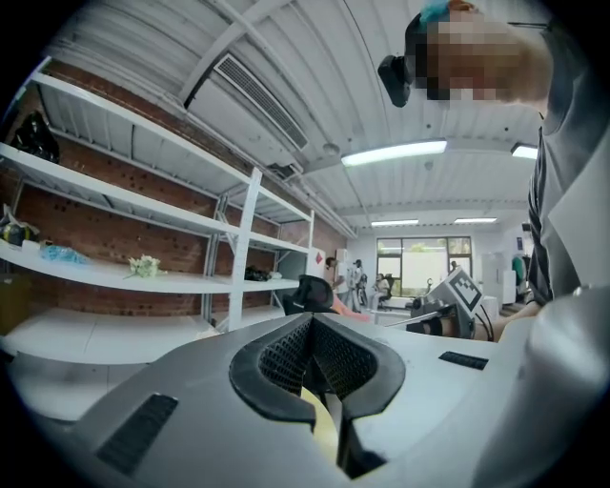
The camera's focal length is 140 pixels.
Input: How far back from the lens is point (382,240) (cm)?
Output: Depth: 494.5cm.
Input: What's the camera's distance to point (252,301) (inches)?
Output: About 68.4in from the camera.
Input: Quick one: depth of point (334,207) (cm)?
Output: Its depth is about 380.0cm.
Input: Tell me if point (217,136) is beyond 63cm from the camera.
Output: Yes
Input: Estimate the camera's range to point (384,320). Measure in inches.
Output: It's 45.0in away.
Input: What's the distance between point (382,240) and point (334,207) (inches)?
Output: ~98.5in
